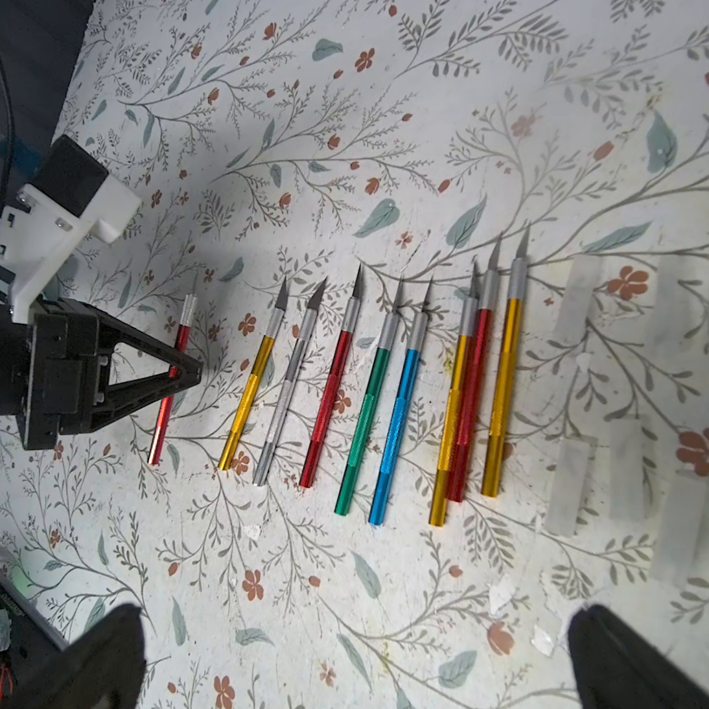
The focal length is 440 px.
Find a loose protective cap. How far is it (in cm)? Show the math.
Pixel: (566, 485)
Edge pixels: (559, 534), (578, 439)
Size in the image = √((578 - 559)² + (534 - 439)²) = 97 px
True size ≈ 4.1 cm
Depth = focal length × true size / size in the image = 440 × 4.1 / 97 = 18.6 cm
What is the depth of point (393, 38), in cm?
30.8
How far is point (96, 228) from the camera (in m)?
0.239
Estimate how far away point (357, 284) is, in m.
0.278
